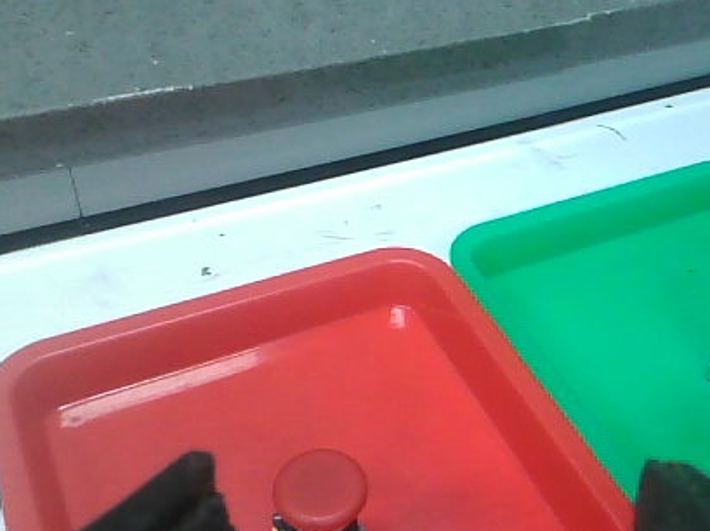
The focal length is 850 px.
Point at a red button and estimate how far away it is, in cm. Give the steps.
Location: (322, 485)
Endpoints: (289, 523), (353, 459)
Apparent size = √((353 - 289)² + (523 - 459)²) = 91 px
Physical size ≈ 3.6 cm
Distance = focal length · physical size / apparent size = 850 · 3.6 / 91 = 33.6 cm
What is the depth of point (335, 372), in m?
0.485
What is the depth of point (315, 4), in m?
0.595
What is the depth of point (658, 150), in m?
0.684
